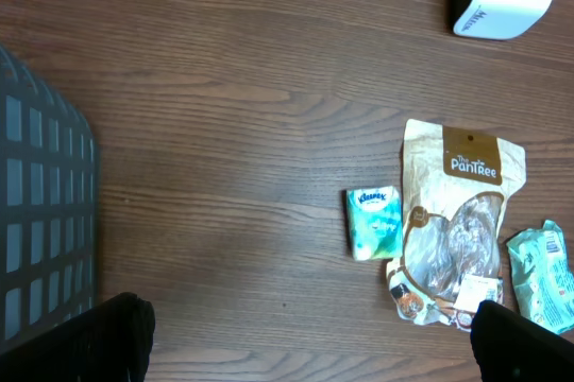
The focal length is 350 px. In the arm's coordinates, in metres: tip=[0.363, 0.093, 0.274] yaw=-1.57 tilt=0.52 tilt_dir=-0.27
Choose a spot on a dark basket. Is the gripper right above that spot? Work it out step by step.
Dark basket: pixel (20, 212)
Where the gripper would land: (267, 234)
Error right in the image ≈ -0.152 m
Error up in the image ≈ 0.024 m
Image right, in the arm's axes = (cos(yaw), sin(yaw)) = (cos(-1.57), sin(-1.57)) = (0.001, -1.000)
Image up, in the arm's axes = (-sin(yaw), cos(yaw)) = (1.000, 0.001)
Move = error right × image right + error up × image up = -0.152 × (0.001, -1.000) + 0.024 × (1.000, 0.001) = (0.024, 0.152) m
Target = tip + move = (0.363, 0.093) + (0.024, 0.152) = (0.387, 0.245) m
Distance to move = √(0.024² + 0.152²) = 0.154 m
Lined up (within 0.02 m)? 0.154 ≥ 0.02, so no
